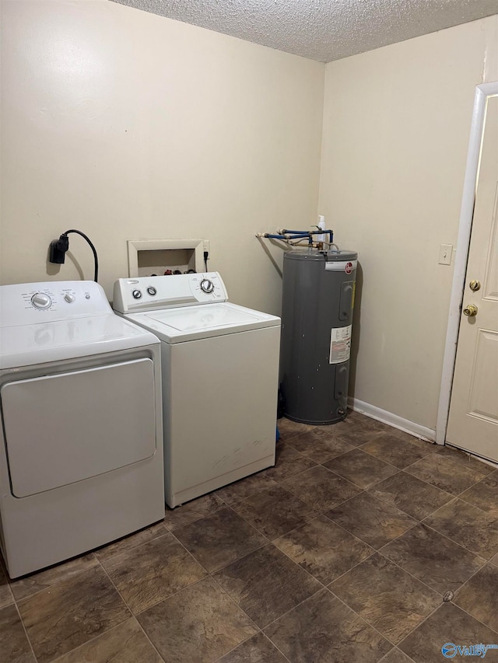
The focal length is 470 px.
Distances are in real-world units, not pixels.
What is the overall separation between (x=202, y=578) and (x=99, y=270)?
1.53 metres

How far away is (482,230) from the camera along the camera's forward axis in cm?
244

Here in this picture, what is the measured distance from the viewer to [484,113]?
92.6 inches

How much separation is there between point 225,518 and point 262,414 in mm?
546

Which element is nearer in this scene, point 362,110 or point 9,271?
point 9,271

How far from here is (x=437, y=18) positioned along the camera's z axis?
231 cm

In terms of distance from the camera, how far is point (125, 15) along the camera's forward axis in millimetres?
2246

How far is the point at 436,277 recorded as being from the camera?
2676mm

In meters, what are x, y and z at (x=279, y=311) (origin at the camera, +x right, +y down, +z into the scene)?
(0.22, -0.14, 3.28)

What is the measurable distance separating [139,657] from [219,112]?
258 cm

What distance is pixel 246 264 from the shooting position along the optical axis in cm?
299

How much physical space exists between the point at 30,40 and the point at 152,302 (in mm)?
1264

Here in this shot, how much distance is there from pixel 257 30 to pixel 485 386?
2296mm

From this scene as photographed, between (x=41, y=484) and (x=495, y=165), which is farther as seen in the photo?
(x=495, y=165)

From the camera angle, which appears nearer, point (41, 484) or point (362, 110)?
point (41, 484)

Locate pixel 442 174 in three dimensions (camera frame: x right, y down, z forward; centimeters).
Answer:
(106, -87, 257)

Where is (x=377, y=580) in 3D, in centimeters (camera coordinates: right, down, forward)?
(48, 94, 175)

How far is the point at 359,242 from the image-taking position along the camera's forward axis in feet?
10.1

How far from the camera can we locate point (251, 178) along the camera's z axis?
2902 mm

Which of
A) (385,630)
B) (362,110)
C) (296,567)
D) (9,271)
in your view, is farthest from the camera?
(362,110)

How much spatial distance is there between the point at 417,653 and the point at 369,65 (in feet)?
9.73

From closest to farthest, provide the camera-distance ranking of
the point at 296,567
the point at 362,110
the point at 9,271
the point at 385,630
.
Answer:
the point at 385,630, the point at 296,567, the point at 9,271, the point at 362,110

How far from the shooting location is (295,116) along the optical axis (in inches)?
119
